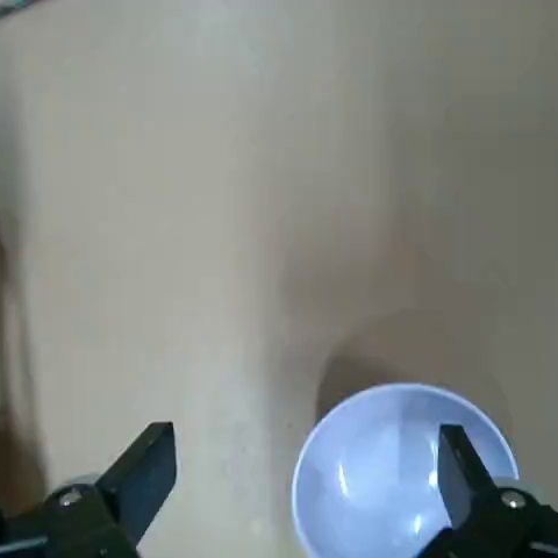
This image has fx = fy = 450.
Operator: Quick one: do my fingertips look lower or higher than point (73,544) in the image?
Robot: higher
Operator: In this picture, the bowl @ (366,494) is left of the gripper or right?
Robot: right
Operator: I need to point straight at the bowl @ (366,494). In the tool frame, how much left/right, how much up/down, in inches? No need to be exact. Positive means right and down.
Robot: [1, 4]
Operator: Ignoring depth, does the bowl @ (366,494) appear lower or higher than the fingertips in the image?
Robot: lower
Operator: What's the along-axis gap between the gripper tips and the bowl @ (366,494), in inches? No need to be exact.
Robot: 5
